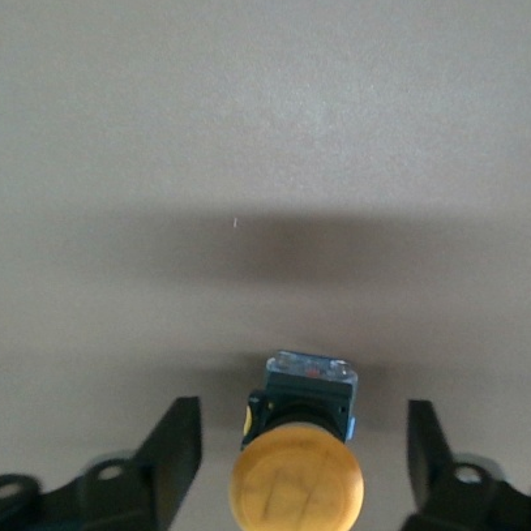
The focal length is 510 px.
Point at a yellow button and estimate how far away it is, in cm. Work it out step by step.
Pixel: (295, 493)
Endpoints: (230, 488), (363, 488)
Size in the image = 363 - 230 = 133 px
Actual size ≈ 3.7 cm
Depth = focal length * actual size / size in the image = 510 * 3.7 / 133 = 14.2 cm
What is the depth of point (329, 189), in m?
0.210
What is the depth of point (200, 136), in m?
0.207
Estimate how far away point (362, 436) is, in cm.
22.3
